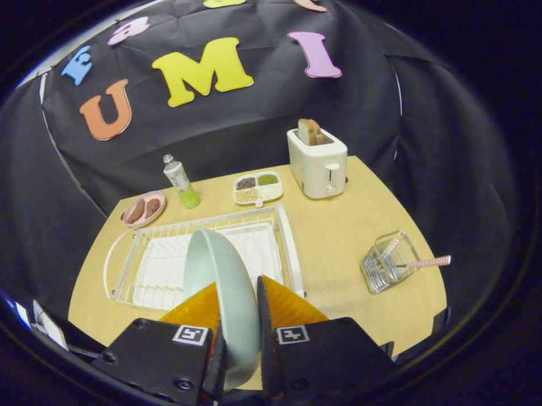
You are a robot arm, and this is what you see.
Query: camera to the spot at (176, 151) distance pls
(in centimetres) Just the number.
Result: 68
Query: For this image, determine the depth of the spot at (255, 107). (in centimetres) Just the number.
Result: 62
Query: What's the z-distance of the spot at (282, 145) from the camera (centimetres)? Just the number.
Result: 74
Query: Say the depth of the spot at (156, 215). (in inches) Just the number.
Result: 21
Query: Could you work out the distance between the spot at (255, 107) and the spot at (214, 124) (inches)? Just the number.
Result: 7
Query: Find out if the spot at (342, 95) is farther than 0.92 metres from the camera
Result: No.
